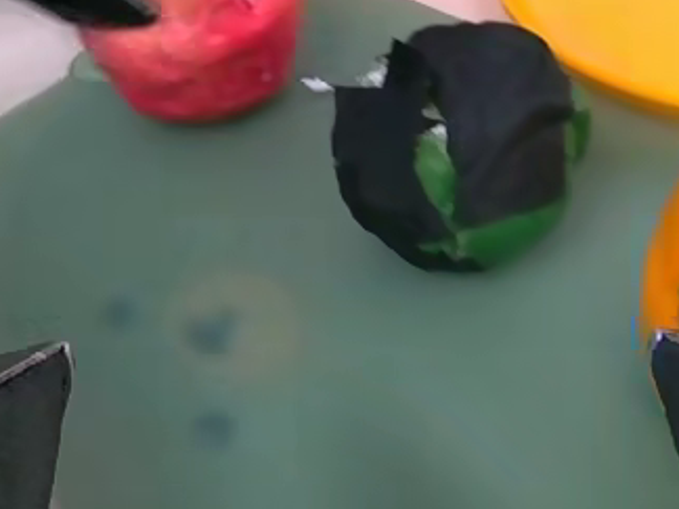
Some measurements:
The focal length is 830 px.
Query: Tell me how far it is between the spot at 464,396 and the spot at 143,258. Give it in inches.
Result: 4.3 inches.
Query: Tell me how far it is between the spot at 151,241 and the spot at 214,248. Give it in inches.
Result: 0.8 inches.
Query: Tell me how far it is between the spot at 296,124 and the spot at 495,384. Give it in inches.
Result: 5.0 inches.
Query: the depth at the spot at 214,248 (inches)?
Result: 9.8 inches.
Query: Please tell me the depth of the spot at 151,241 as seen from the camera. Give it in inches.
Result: 10.0 inches.
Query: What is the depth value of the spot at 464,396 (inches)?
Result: 7.8 inches.
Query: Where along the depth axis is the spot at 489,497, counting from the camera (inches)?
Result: 7.0 inches.
